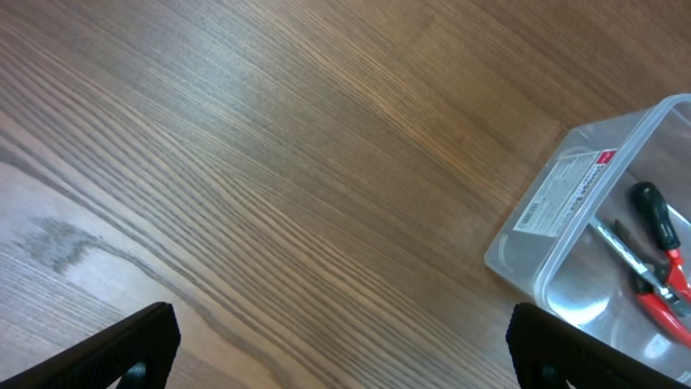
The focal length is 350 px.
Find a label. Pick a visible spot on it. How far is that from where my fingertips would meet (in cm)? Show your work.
Where the fingertips would meet: pixel (341, 319), depth ≈ 9.5 cm
Label: pixel (577, 171), depth ≈ 27.5 cm
Ahead = object depth - fingertip depth = 27.5 - 9.5 = 18.0 cm
Right of the fingertips ≈ 18.5 cm
Down from the fingertips ≈ -5.3 cm
Straight-line distance = √(ahead² + right² + down²) = √(18.0² + 18.5² + (-5.3)²) = 26.4 cm
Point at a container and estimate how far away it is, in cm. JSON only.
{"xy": [547, 253], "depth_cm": 24.2}
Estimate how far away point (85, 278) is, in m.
0.29
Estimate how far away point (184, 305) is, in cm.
30.6
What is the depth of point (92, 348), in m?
0.07
